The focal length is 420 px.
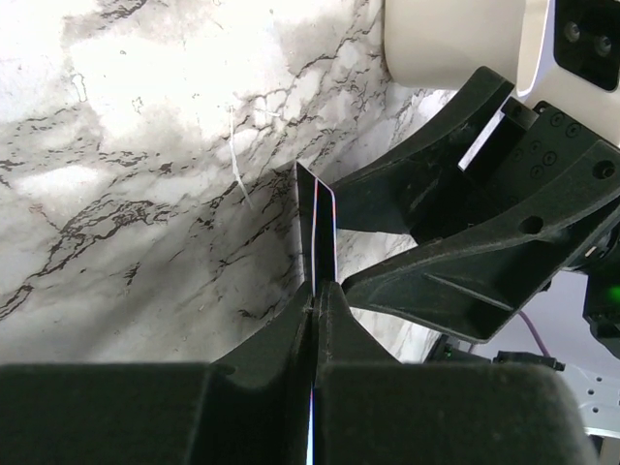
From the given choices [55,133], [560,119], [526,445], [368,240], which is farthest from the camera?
[368,240]

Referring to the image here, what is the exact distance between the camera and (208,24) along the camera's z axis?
0.476ft

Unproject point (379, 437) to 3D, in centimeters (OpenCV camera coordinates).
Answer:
(0.5, 1.5, 3.0)

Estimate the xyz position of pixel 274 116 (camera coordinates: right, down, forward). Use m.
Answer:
(-0.015, -0.050, 0.183)

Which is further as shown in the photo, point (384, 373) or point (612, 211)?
point (612, 211)

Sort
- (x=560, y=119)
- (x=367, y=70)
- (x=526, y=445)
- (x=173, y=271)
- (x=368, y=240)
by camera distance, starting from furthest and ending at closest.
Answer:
(x=368, y=240)
(x=367, y=70)
(x=560, y=119)
(x=173, y=271)
(x=526, y=445)

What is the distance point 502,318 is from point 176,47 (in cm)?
17.1

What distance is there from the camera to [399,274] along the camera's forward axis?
0.164 metres

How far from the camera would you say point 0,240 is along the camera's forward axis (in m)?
0.106

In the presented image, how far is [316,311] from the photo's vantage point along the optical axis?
0.368ft

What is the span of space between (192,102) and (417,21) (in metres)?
0.157

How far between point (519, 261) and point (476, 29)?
0.130 metres

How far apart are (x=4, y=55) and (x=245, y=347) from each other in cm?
8.6

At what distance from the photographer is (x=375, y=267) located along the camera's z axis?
166 millimetres

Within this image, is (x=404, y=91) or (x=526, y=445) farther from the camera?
(x=404, y=91)

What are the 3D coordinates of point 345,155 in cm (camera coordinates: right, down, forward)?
(2.1, -4.4, 24.1)

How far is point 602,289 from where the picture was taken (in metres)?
0.235

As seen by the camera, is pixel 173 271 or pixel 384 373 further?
pixel 173 271

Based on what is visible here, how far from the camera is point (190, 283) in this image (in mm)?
159

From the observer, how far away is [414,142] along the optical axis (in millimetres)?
211

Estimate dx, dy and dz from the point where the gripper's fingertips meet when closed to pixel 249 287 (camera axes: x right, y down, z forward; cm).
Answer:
(-3.0, 0.4, 4.0)

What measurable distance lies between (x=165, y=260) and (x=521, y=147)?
166 millimetres

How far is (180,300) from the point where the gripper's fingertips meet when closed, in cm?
5.1

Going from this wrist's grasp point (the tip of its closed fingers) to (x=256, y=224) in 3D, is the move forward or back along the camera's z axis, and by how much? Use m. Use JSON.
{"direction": "forward", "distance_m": 0.037}

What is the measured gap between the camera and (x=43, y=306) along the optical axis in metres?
0.117

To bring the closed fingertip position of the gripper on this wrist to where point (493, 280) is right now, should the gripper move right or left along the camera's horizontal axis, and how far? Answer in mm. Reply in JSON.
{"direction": "right", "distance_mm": 80}

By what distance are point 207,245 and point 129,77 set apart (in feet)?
0.211
